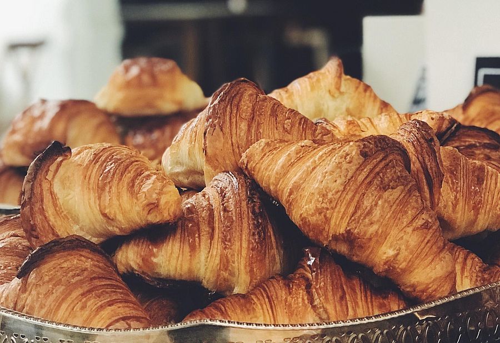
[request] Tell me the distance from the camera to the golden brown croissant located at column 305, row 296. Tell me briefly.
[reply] 51.6 cm from the camera.
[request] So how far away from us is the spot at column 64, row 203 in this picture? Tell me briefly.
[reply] The spot at column 64, row 203 sits about 55.3 cm away.
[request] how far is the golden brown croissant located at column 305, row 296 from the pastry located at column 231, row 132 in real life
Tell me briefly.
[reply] Around 12.8 cm.
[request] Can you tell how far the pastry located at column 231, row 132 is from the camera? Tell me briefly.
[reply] It's 58.0 cm away.
